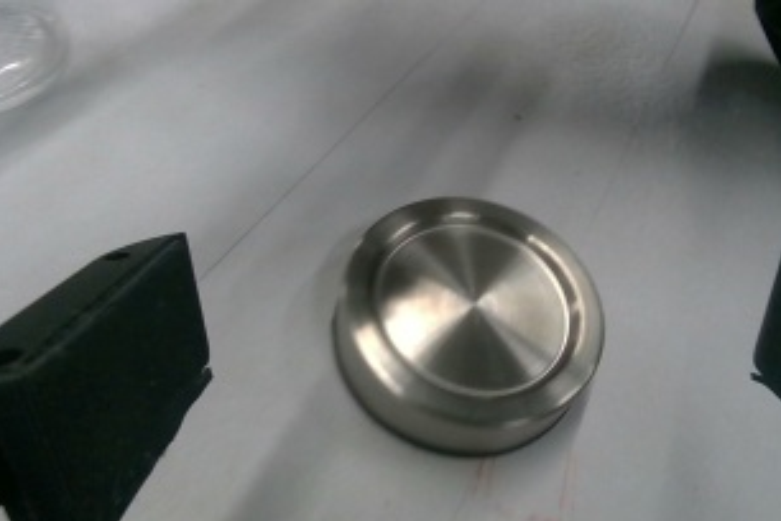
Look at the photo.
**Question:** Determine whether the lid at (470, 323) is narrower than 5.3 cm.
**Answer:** no

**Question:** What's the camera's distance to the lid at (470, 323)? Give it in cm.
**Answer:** 14.6

